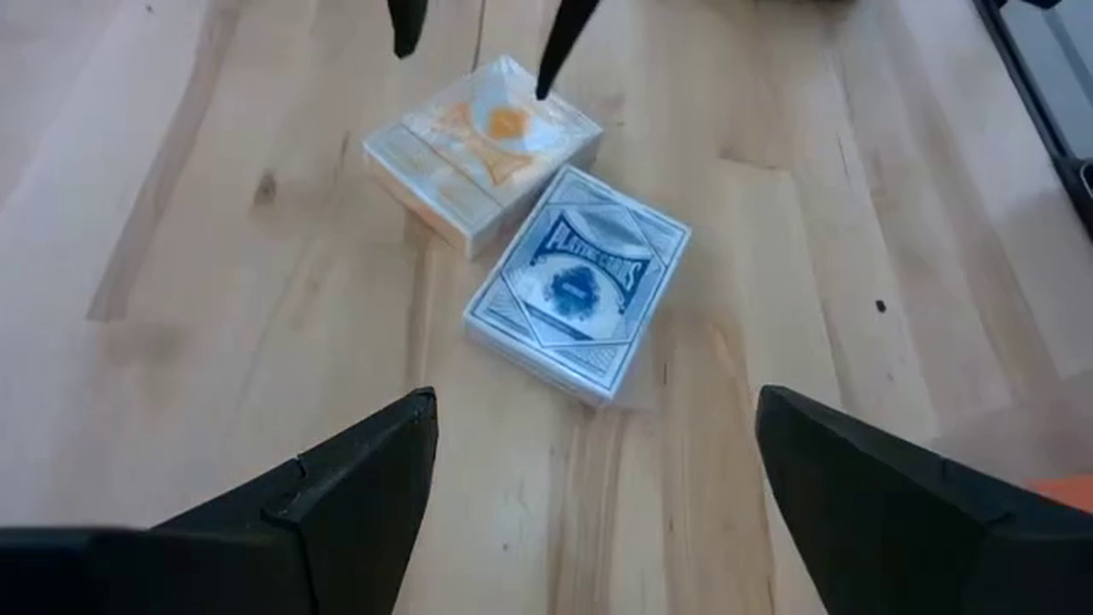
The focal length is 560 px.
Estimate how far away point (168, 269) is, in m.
0.216
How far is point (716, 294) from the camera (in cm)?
25.7
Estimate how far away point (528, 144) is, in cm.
25.2
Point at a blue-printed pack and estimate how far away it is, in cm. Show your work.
Location: (567, 298)
Edge pixels: (510, 247), (649, 320)
Span in pixels = √((649 - 510)² + (320 - 247)²) = 157 px
Physical span ≈ 6.4 cm
Depth = focal length × physical span / span in pixels = 560 × 6.4 / 157 = 22.8 cm
